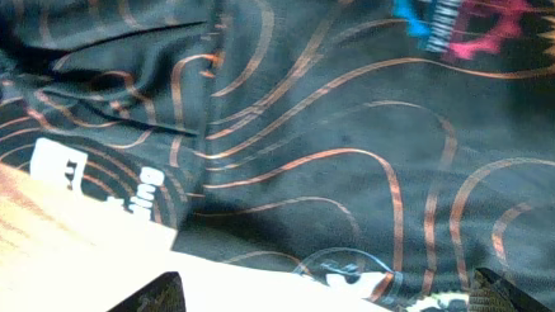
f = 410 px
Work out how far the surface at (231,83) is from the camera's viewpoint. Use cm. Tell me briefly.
Along the camera's viewing axis, the surface at (231,83) is 16.9 centimeters out.
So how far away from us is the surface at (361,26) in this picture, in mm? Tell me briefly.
From the lens, the surface at (361,26) is about 146 millimeters away.
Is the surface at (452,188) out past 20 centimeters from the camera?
no
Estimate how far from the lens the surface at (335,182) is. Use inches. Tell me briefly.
The surface at (335,182) appears at a camera distance of 6.8 inches.
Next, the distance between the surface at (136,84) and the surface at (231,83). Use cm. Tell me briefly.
From the surface at (136,84) to the surface at (231,83) it is 4.0 centimeters.
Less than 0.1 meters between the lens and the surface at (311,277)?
no
